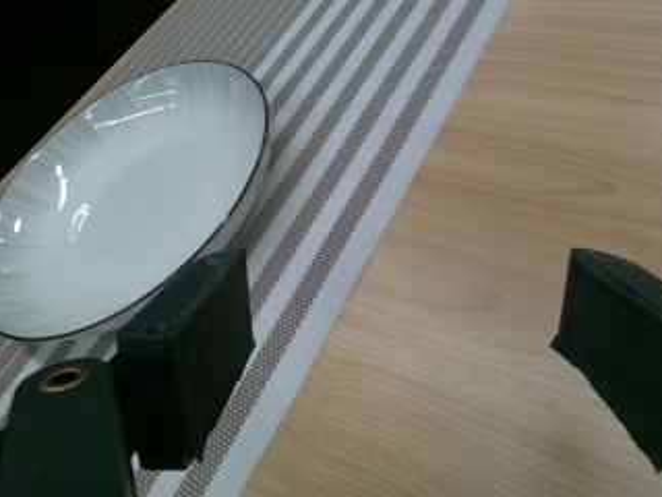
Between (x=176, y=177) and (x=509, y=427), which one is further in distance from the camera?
(x=176, y=177)

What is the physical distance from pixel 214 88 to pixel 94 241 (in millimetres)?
115

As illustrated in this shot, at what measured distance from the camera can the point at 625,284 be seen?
0.074 meters

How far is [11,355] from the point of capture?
25.4 cm

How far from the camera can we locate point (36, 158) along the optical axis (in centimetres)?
29.4

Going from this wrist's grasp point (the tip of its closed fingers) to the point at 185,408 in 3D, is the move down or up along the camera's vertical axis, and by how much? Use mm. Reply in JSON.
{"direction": "down", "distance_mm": 18}

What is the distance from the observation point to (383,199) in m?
0.210

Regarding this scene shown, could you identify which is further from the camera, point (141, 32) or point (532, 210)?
point (141, 32)

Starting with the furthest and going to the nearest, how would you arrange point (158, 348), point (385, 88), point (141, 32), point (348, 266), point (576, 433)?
point (141, 32), point (385, 88), point (348, 266), point (576, 433), point (158, 348)

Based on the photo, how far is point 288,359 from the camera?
18.7cm

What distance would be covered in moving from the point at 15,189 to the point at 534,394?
0.997ft

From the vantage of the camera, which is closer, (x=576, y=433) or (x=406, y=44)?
(x=576, y=433)

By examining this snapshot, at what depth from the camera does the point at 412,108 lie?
23.5 cm

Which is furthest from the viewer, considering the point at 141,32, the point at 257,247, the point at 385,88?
the point at 141,32

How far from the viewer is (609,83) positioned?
0.195m

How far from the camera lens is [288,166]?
0.812 feet

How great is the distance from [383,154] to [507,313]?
104 millimetres

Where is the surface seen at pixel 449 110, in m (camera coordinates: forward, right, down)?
(0.224, 0.061, -0.070)

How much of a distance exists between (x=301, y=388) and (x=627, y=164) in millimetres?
159

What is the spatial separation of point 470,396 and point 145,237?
7.71 inches

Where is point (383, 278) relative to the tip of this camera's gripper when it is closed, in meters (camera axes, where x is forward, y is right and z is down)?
(0.077, 0.004, 0.006)

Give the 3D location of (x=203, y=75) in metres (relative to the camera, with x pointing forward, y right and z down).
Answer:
(0.279, -0.076, -0.105)

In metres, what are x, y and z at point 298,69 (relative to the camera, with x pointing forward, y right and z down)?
(0.292, -0.020, -0.116)

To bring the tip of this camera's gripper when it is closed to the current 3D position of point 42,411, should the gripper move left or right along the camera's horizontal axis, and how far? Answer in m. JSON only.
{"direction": "left", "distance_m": 0.055}

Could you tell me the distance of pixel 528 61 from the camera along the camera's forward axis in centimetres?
22.1

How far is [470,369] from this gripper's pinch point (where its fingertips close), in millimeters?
65

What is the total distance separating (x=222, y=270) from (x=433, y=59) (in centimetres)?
21.3
